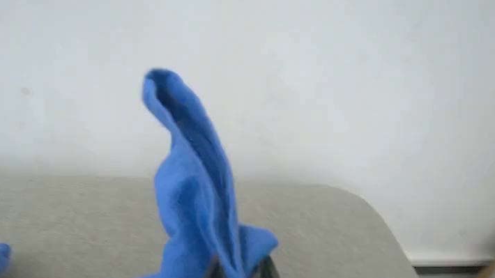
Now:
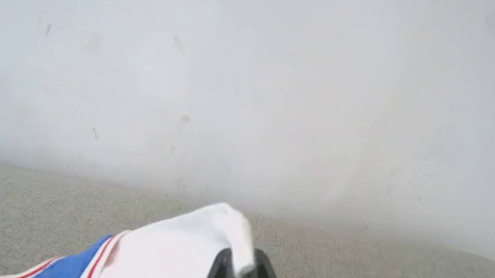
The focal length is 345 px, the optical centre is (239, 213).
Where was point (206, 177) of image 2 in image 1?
[67, 150]
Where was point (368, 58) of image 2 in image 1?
[183, 12]
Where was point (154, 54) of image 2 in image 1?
out of view
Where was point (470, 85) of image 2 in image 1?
[279, 30]
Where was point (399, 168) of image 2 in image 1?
[243, 116]
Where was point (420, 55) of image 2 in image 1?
[228, 6]
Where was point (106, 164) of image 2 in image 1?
out of view
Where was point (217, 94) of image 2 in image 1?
[50, 62]
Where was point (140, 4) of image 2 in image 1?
out of view
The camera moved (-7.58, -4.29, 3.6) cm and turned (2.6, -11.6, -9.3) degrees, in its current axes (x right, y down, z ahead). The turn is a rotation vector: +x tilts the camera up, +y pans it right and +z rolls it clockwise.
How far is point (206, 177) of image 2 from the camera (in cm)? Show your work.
Same point in image 1: (67, 150)
Lens distortion: small
With the camera's turn undone = (67, 150) rotated by (-2.6, 11.6, 9.3) degrees = (158, 151)
Parallax in x = 158 - 206 = -48 px
Pixels from centre = 158 - 239 = -81 px
Depth = (focal length · move right - pixels from centre · move ahead) / parallax = (345 · (-7.58) - (-81) · 3.6) / (-48) = (-2615.1 - (-291.6)) / (-48) = -2323.5 / (-48) = 48.4 cm
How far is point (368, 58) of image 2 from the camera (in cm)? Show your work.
Same point in image 1: (183, 12)
Lens distortion: small
With the camera's turn undone = (183, 12) rotated by (-2.6, 11.6, 9.3) degrees = (285, 32)
Parallax in x = 285 - 368 = -83 px
Pixels from centre = 285 - 239 = 46 px
Depth = (focal length · move right - pixels from centre · move ahead) / parallax = (345 · (-7.58) - 46 · 3.6) / (-83) = (-2615.1 - 165.6) / (-83) = -2780.7 / (-83) = 33.5 cm
